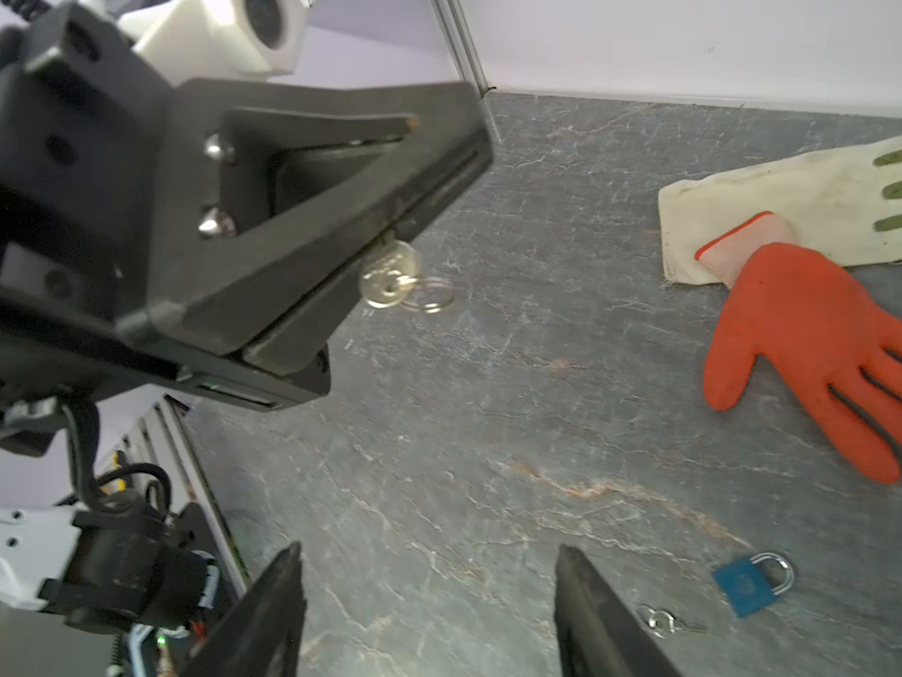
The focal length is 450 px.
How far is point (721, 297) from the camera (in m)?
0.396
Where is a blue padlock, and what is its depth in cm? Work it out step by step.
Position in the image: (747, 589)
Endpoints: (726, 595), (789, 563)
Span in the image = √((789 - 726)² + (595 - 563)²) = 71 px
True span ≈ 4.6 cm
Depth = focal length · true span / span in the image = 450 · 4.6 / 71 = 29.2 cm
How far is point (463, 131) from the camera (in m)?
0.100
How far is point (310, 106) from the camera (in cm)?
11.1
